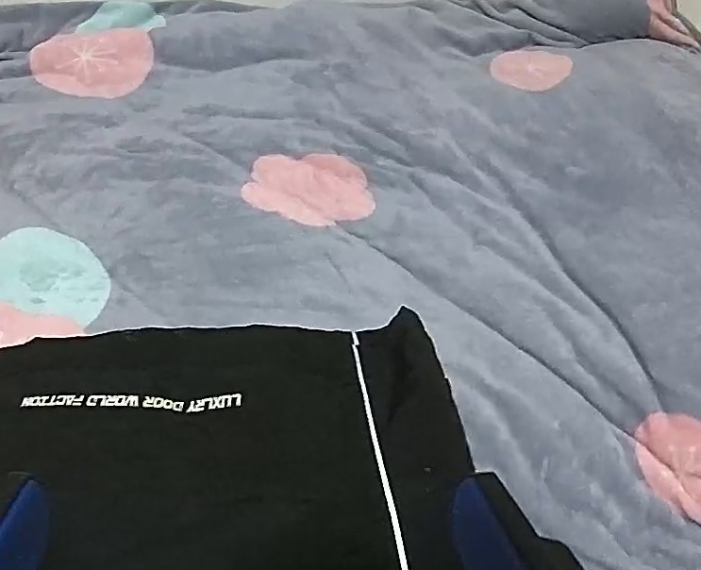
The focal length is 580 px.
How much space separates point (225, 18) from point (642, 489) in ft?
2.686

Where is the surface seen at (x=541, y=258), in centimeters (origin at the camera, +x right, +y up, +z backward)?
(19.9, 3.0, -58.2)

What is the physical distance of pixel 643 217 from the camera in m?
0.583

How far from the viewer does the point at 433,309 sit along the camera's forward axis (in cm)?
54.0

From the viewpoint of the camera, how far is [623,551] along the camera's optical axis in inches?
15.68

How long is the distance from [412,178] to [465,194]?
0.062 metres

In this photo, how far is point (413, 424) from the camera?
1.427 ft

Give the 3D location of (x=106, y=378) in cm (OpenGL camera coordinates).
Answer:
(-19.5, -7.4, -43.3)

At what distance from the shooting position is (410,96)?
74.2 cm

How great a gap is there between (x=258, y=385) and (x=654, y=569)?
0.363 meters

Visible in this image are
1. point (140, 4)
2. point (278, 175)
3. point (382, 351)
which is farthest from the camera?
point (140, 4)

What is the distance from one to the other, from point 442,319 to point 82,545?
0.362m

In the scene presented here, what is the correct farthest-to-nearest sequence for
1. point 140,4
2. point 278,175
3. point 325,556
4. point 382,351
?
point 140,4 > point 278,175 > point 382,351 > point 325,556

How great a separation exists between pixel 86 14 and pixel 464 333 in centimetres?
78.2

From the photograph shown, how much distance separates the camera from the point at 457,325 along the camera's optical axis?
0.536m

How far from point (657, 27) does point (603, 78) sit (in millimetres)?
186

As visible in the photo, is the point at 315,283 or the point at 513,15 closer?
the point at 315,283

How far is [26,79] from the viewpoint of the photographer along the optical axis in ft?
2.420

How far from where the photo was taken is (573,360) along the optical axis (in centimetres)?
51.2

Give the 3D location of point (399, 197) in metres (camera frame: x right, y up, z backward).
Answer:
(0.055, 0.095, -0.629)

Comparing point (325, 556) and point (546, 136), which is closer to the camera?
point (325, 556)

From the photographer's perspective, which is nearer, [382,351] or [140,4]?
[382,351]

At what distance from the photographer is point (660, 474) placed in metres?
0.432
